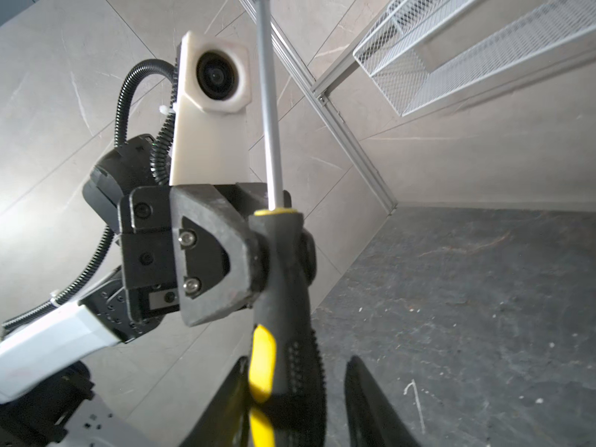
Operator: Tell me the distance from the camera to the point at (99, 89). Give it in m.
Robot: 0.602 m
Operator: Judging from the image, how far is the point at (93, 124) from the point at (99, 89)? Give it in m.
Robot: 0.080 m
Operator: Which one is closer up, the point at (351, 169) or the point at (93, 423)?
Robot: the point at (93, 423)
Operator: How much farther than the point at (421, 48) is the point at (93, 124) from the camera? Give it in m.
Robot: 0.168 m
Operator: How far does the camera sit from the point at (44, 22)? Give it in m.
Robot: 0.563 m
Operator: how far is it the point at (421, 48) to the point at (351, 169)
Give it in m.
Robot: 0.401 m
